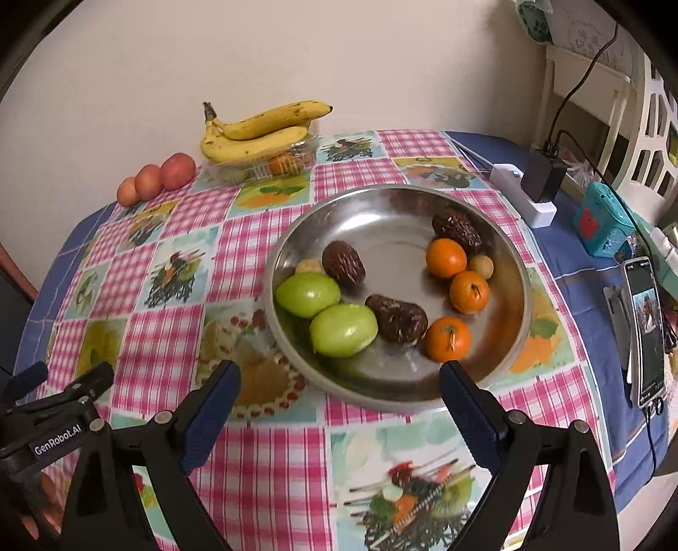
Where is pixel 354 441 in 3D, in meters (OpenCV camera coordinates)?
(0.012, 0.109, 0.167)

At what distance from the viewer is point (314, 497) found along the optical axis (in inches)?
5.57

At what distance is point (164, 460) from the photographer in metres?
0.047

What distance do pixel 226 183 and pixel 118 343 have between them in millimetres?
293

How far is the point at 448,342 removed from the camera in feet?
0.568

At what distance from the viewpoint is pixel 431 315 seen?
0.219 m

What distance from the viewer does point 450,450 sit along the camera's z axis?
0.151 m

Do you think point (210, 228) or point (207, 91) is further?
point (207, 91)

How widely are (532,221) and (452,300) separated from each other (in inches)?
7.73

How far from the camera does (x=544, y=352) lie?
179 mm

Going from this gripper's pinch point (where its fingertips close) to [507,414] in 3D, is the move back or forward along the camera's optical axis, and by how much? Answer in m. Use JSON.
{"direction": "back", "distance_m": 0.065}

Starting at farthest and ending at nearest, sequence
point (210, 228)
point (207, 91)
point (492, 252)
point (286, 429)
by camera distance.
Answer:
point (207, 91) > point (210, 228) > point (492, 252) > point (286, 429)

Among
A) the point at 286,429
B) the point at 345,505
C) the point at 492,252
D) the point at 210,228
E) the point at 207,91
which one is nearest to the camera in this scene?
the point at 345,505

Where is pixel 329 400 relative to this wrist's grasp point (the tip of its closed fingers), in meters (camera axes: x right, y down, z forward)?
(-0.007, 0.047, 0.058)

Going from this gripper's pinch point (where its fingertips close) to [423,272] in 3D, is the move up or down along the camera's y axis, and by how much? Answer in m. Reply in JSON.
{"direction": "up", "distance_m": 0.055}

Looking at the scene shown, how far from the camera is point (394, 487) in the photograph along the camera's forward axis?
14.1cm

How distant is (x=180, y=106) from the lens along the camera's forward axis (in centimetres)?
36.1

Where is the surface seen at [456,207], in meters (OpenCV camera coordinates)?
(0.129, -0.092, 0.251)

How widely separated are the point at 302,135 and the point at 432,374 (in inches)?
14.43

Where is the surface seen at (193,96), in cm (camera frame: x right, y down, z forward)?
(-29.2, -39.2, 35.2)

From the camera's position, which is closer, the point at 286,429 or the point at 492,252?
the point at 286,429

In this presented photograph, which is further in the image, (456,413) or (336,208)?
(336,208)

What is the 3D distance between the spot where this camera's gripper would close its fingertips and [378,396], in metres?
0.055

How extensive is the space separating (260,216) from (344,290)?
15.8 centimetres

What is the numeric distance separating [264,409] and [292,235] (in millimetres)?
162

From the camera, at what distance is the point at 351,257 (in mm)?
228

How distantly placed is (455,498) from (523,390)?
0.104 meters
